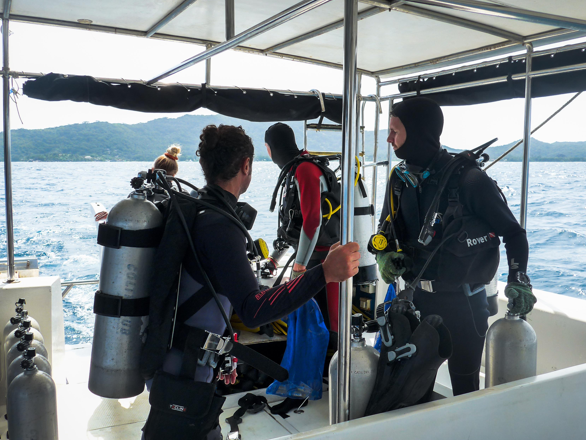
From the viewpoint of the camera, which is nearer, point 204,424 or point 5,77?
point 204,424

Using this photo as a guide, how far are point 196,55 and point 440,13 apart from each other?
4.93 feet

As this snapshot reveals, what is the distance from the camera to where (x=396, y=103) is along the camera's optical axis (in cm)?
239

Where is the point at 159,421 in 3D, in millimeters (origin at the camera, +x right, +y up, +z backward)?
(-381, -580, -1361)

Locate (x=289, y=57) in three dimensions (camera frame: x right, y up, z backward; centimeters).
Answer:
(-3, 144, -411)

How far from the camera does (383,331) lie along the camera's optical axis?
145 centimetres

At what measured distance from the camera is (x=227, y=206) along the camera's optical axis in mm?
1473

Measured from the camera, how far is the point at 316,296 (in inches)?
133

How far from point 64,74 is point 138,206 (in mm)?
2143

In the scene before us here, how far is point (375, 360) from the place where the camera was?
142 centimetres

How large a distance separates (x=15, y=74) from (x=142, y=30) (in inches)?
37.1

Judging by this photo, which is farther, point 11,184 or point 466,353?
point 11,184

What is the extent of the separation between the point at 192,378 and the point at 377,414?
21.4 inches

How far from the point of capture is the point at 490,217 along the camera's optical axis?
1902 mm

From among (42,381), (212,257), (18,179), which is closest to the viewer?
(212,257)

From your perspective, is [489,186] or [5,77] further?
[5,77]

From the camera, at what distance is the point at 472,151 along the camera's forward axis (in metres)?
2.15

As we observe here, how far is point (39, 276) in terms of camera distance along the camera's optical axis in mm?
3341

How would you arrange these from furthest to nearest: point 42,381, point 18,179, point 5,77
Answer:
point 18,179 → point 5,77 → point 42,381

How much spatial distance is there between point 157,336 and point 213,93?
8.38 feet

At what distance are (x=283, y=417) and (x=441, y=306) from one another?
4.64 ft

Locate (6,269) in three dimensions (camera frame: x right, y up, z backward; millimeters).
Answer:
(-2011, -346, -3369)

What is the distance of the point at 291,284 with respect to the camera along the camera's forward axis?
1.32 metres
